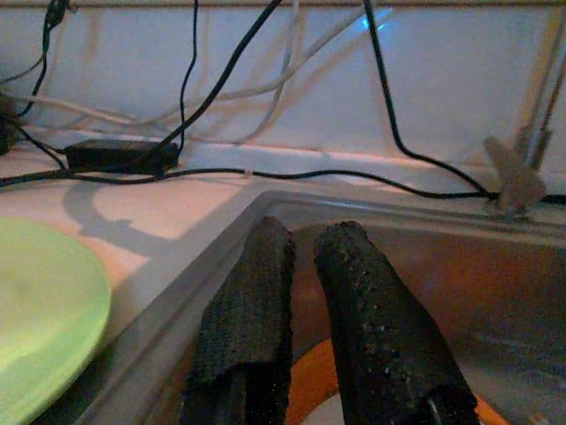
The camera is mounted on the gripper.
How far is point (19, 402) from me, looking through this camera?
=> 0.136m
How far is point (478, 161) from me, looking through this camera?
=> 0.404m
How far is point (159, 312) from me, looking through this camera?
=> 0.207m
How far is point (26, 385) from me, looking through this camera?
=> 0.147m
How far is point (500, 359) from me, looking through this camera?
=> 0.377m
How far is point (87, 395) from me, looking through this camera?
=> 0.152m
